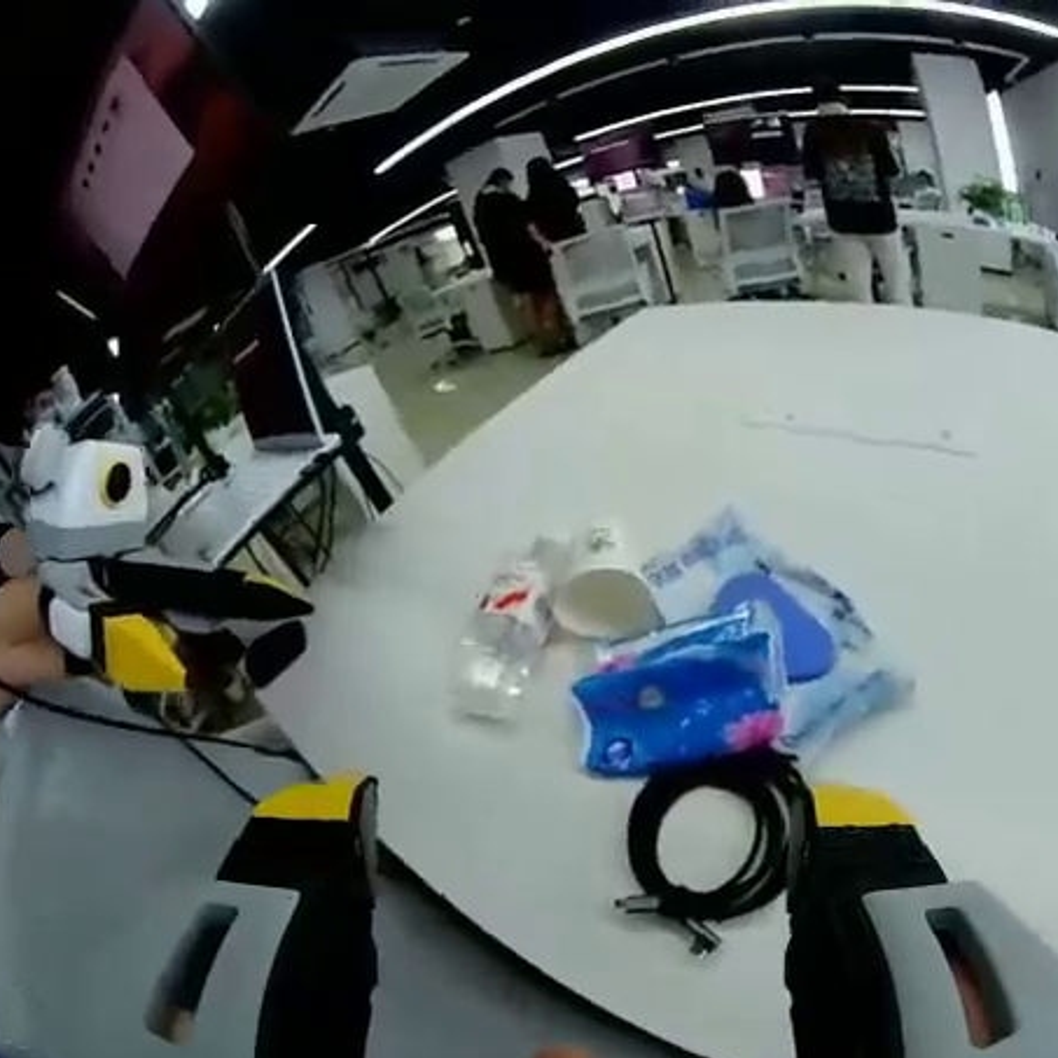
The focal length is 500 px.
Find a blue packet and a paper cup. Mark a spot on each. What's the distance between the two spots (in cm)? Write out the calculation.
Blue packet: at (690, 690), depth ≈ 30.7 cm
Paper cup: at (603, 601), depth ≈ 37.6 cm
Difference in the image plane ≈ 7.5 cm
Depth difference = 37.6 - 30.7 = 6.9 cm
Distance = √(difference in the image plane² + depth difference²) = √(7.5² + 6.9²) = 10.2 cm
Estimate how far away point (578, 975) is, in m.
0.209
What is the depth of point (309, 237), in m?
4.130
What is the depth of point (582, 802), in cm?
29.6
